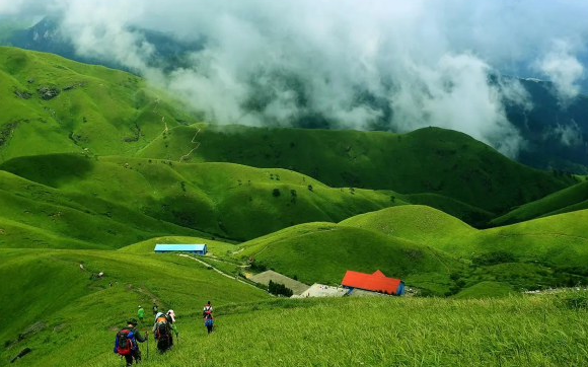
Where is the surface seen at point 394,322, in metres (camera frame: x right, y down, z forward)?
(4.86, 6.74, 21.17)

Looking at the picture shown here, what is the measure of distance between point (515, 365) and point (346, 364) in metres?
5.46

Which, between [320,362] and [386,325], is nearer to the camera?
[320,362]

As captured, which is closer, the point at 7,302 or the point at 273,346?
the point at 273,346

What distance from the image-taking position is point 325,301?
141 ft

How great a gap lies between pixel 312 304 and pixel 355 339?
24356mm

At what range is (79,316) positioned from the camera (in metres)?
53.2

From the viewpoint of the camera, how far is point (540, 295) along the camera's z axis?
23.1 m

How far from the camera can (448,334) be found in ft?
51.7

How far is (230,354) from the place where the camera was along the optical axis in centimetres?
2157

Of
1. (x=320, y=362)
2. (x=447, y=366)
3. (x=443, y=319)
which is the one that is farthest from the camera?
(x=443, y=319)

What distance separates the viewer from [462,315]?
64.3 ft

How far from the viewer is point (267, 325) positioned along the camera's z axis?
28465 mm

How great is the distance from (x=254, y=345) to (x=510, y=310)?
12307 millimetres

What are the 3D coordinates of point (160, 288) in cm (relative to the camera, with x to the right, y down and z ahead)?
(-1901, 1500, 6227)

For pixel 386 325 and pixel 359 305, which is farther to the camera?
pixel 359 305

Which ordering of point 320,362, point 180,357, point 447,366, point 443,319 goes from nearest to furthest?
1. point 447,366
2. point 320,362
3. point 443,319
4. point 180,357

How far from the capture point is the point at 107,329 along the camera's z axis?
1816 inches

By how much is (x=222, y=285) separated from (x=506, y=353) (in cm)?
6599

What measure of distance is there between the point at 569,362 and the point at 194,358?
1710 centimetres

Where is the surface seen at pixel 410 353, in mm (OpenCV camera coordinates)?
(3755, 5508, 14211)

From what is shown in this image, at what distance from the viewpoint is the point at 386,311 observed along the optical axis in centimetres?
2721

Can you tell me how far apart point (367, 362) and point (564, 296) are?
33.4ft
